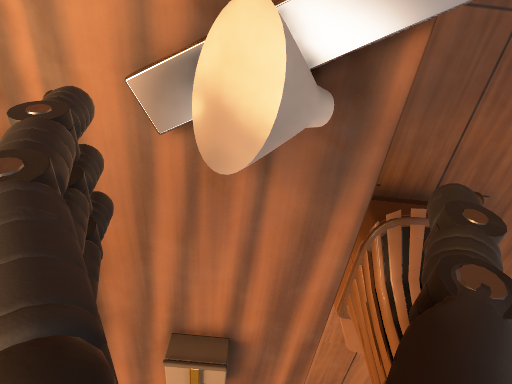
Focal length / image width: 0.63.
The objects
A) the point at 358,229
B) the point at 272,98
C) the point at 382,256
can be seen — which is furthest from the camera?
the point at 382,256

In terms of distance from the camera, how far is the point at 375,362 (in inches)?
32.74

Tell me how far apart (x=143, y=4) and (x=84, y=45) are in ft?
0.137

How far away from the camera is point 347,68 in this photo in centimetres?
18.5

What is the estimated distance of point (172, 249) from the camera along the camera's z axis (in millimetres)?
267

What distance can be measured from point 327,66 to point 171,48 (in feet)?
0.286

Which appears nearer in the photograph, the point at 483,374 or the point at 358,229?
the point at 483,374

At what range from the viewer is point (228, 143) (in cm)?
14.4

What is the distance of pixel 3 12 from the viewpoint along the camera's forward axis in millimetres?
175

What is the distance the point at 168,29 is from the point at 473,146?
1064mm

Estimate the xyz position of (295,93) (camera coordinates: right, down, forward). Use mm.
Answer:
(15, -38, 128)

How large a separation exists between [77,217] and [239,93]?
7.7 cm

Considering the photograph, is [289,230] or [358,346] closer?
[289,230]

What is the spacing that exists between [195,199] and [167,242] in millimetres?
50

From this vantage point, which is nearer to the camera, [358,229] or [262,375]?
[358,229]

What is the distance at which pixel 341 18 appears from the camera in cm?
16.0

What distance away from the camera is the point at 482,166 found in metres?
1.018

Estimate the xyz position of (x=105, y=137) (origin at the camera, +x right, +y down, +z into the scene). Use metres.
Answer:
(-0.097, -0.035, 0.213)

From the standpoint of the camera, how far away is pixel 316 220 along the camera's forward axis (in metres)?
0.245

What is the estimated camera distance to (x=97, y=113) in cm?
20.5

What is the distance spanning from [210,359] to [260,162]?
0.205 meters

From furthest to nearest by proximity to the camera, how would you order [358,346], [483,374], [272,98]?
[358,346] → [272,98] → [483,374]

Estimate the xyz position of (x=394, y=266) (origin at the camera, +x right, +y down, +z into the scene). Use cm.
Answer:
(35.1, 18.9, 83.7)
